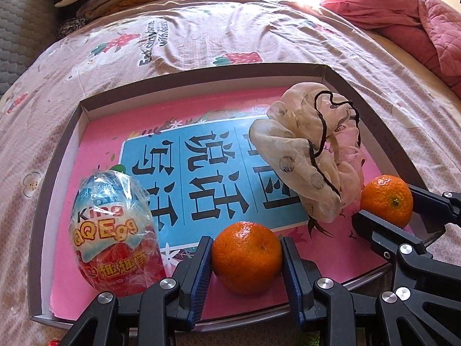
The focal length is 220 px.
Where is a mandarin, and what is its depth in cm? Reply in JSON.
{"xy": [247, 257], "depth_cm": 9.7}
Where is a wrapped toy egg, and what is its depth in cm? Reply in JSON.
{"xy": [116, 237], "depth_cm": 8.6}
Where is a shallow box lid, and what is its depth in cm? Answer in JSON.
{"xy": [196, 74], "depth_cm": 20.4}
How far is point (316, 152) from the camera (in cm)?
11.8
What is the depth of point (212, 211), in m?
0.146
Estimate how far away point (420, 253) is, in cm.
8.3
